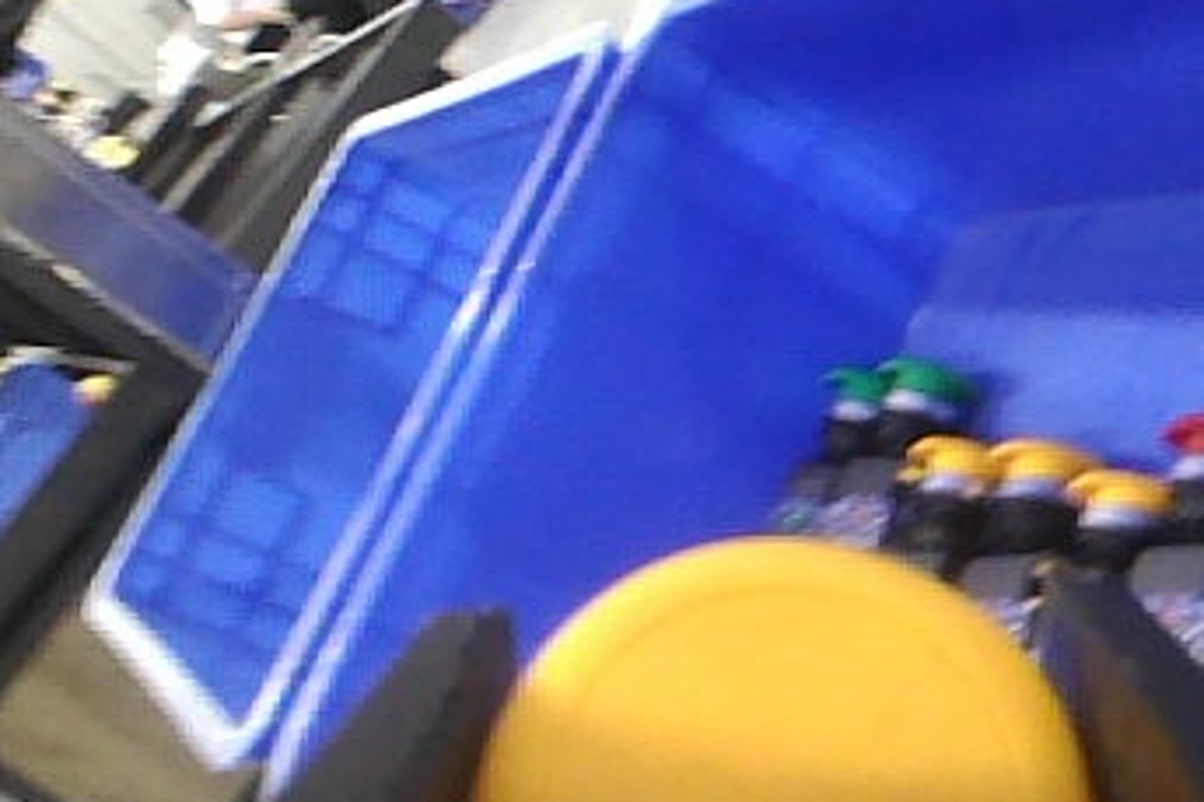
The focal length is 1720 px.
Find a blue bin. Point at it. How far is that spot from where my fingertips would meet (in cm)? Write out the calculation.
Where the fingertips would meet: at (789, 727), depth ≈ 11.7 cm
Blue bin: at (222, 576), depth ≈ 99.7 cm
Forward = object depth − fingertip depth = 99.7 − 11.7 = 88.0 cm
Right of the fingertips ≈ -30.4 cm
Down from the fingertips ≈ 15.3 cm
Distance = √(forward² + right² + down²) = √(88.0² + (-30.4)² + 15.3²) = 94.4 cm
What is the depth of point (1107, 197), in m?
0.63
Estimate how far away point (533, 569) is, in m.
0.63
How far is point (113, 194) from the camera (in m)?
1.02
